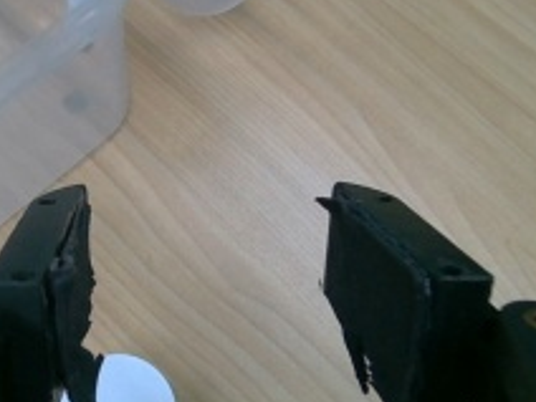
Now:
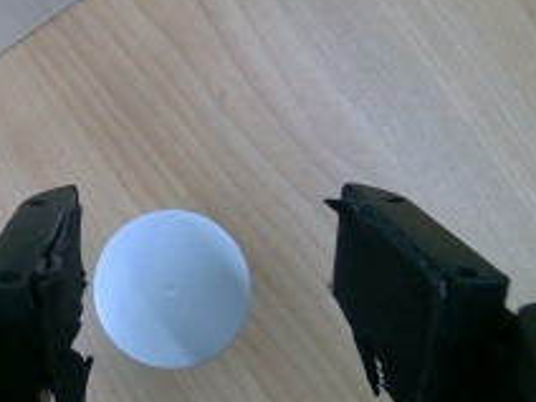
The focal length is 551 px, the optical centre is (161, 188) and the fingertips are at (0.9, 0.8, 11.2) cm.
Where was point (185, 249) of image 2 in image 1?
[128, 383]
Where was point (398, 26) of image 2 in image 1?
[274, 191]
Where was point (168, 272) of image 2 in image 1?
out of view
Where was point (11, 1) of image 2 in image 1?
out of view
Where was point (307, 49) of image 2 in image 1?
[209, 217]
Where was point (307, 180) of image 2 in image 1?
[223, 318]
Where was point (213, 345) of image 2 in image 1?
out of view
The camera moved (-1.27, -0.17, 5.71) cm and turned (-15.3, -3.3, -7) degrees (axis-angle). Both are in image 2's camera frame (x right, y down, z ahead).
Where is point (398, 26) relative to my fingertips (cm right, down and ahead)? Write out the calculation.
In image 1: (274, 191)
Lens distortion: small
With the camera's turn undone = (274, 191) rotated by (15.3, 3.3, 7) degrees = (320, 57)
Disparity in x = 320 - 398 = -78 px
Pixels from centre = 320 - 161 = 159 px
Depth = (focal length × move right - pixels from centre × move ahead) / disparity = (551 × (-1.27) - 159 × 5.71) / (-78) = (-699.77 - 907.89) / (-78) = -1607.66 / (-78) = 20.6 cm
Right of the camera = (x - centre x) × depth / focal length = (398 - 161) × 20.6 / 551 = 8.9 cm
Down from the camera = (y - centre y) × depth / focal length = (26 - 188) × 20.6 / 551 = -6.1 cm
From the fingertips = (right, down, depth) - fingertips = (8.9, -6.1, 20.6) - (0.9, 0.8, 11.2) = (8.0, -6.9, 9.4) cm
Between the fingers? no
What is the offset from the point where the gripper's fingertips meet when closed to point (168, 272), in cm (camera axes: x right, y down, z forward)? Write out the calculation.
In image 1: out of view, so can't triangulate
Estimated depth ≈ 13.8 cm
Right of the camera = (x - centre x) × depth / focal length = (168 - 161) × 13.8 / 551 = 0.2 cm
Down from the camera = (y - centre y) × depth / focal length = (272 - 188) × 13.8 / 551 = 2.1 cm
From the fingertips = (right, down, depth) - fingertips = (0.2, 2.1, 13.8) - (0.9, 0.8, 11.2) = (-0.7, 1.3, 2.6) cm
Between the fingers? no
